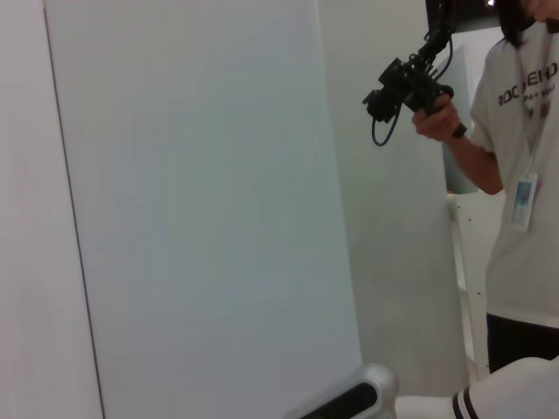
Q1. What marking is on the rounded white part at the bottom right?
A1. Black stripes

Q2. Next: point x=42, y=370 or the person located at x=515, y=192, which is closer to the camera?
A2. point x=42, y=370

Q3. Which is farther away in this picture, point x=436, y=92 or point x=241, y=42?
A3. point x=436, y=92

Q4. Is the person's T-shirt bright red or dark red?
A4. White

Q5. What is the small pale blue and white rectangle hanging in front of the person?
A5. It is an ID badge on a lanyard.

